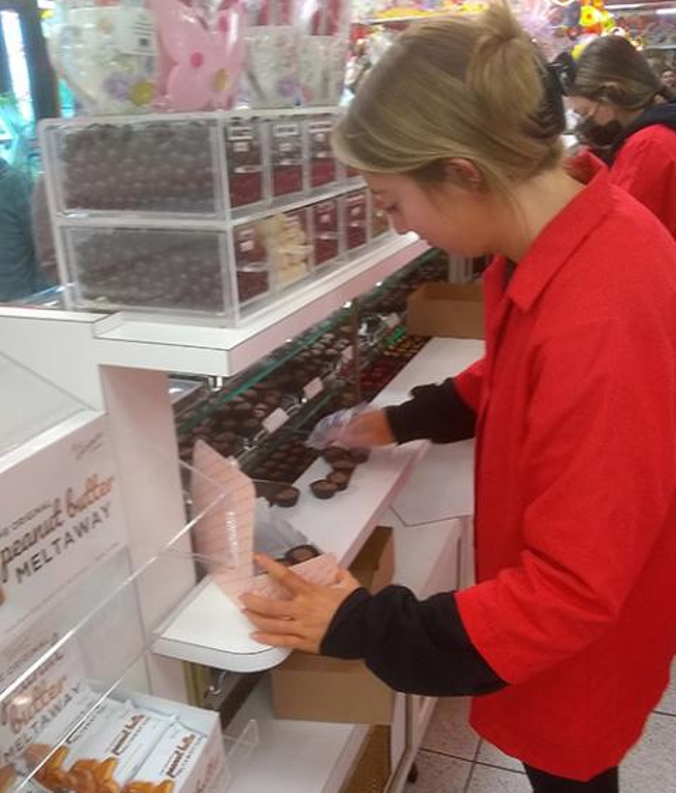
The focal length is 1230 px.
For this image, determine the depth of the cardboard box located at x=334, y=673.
~201 centimeters

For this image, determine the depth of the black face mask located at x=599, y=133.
~351 centimeters

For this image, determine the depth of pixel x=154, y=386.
~183 centimeters

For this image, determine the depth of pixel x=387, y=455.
~239 centimeters

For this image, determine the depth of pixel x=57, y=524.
~165 centimeters

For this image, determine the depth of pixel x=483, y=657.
~162 centimeters

